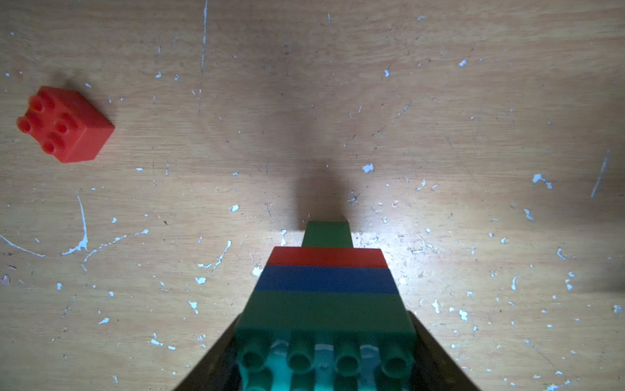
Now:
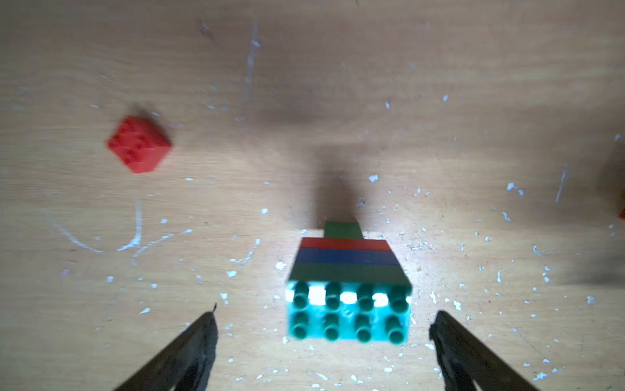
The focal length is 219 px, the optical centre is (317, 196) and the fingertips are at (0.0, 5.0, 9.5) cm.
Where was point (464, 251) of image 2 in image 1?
[475, 255]
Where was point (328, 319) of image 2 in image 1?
[296, 380]
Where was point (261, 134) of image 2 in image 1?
[226, 111]
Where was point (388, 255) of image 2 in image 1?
[383, 274]
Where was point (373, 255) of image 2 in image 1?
[363, 276]
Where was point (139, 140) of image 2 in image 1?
[62, 119]
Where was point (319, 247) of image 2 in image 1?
[293, 262]
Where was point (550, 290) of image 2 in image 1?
[573, 298]
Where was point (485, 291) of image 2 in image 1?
[496, 300]
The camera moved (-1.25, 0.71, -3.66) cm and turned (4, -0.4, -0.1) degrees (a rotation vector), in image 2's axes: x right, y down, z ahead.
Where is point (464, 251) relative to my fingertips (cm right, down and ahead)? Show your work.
Match in image 1: (475, 255)
Lens distortion: small
With the camera's turn undone = (475, 255) rotated by (-4, 0.4, 0.1) degrees = (481, 272)
Shift in y = 272 − 251 = 21 px
Pixels from centre = 272 − 196 = 76 px
Depth = (focal length × move down − pixels from centre × move ahead) ÷ shift = (219 × 0.71 − 76 × (-3.66)) ÷ 21 = (155.49 − (-278.16)) ÷ 21 = 433.65 ÷ 21 = 20.6 cm
Right of the camera ≈ 13.9 cm
Down from the camera ≈ 4.8 cm
From the fingertips = (right, down, depth) − fingertips = (13.9, 4.8, 20.6) − (0.0, 5.0, 9.5) = (13.9, -0.2, 11.1) cm
Between the fingers? no
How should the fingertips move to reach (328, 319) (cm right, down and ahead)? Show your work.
Match in image 1: (296, 380)
Lens distortion: small
With the camera's turn undone = (296, 380) rotated by (-4, 0.4, 0.1) degrees = (296, 408)
Shift in y = 408 − 319 = 89 px
Pixels from centre = 408 − 196 = 212 px
Depth = (focal length × move down − pixels from centre × move ahead) ÷ shift = (219 × 0.71 − 212 × (-3.66)) ÷ 89 = (155.49 − (-775.92)) ÷ 89 = 931.41 ÷ 89 = 10.5 cm
Right of the camera ≈ 0.5 cm
Down from the camera ≈ 5.5 cm
From the fingertips = (right, down, depth) − fingertips = (0.5, 5.5, 10.5) − (0.0, 5.0, 9.5) = (0.5, 0.5, 1.0) cm
Between the fingers? maybe
